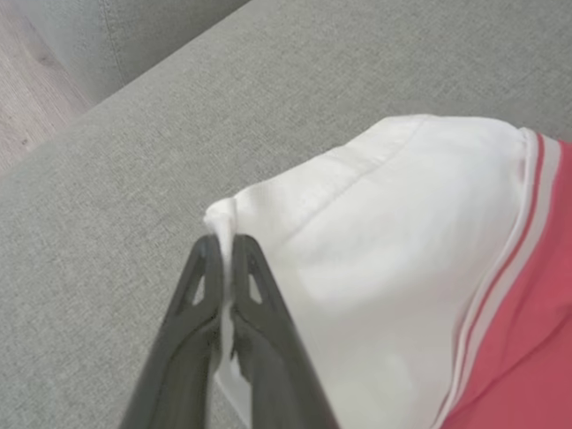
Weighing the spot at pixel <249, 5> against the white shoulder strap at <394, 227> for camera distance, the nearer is the white shoulder strap at <394, 227>.
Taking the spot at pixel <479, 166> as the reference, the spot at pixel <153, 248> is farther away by 2.0 inches.
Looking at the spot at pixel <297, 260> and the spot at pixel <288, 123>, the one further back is the spot at pixel <288, 123>.
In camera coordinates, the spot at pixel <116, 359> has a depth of 7.2 inches.
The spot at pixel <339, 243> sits 4.9 inches from the camera.
